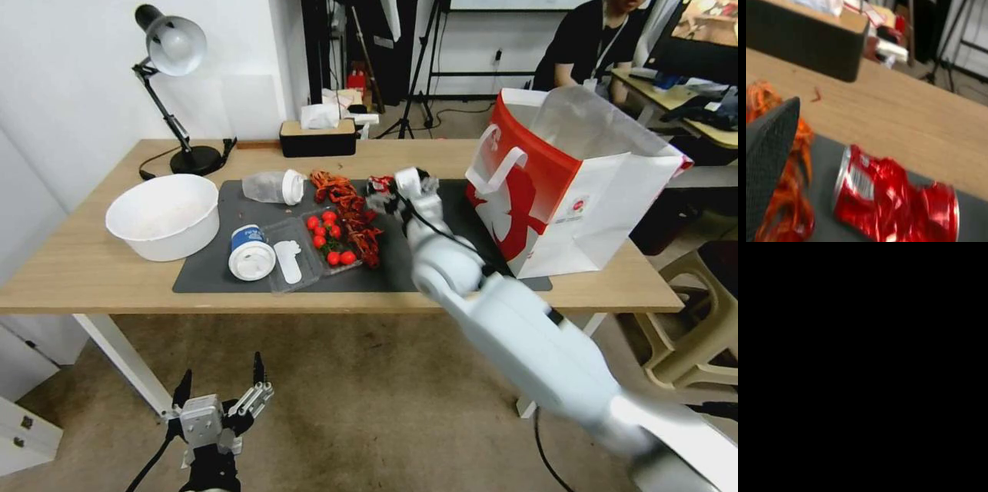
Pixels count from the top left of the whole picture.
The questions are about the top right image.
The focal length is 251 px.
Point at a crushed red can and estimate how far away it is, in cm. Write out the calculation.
Position in the image: (895, 207)
Endpoints: (836, 181), (957, 237)
Size in pixels = √((957 - 836)² + (237 - 181)²) = 133 px
Physical size ≈ 12.6 cm
Distance from the camera = focal length × physical size / size in pixels = 251 × 12.6 / 133 = 23.8 cm
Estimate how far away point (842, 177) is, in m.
0.243
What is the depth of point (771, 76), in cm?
41.7
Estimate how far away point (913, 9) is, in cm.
246.8
